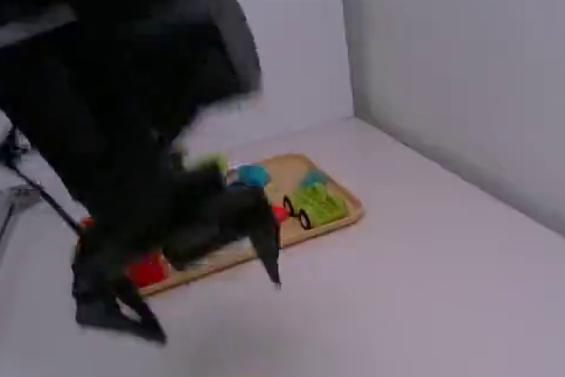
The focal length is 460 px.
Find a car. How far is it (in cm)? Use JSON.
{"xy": [313, 204], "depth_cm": 61.7}
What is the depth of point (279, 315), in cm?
48.3
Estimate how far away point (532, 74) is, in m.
0.531
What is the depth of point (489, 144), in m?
0.638
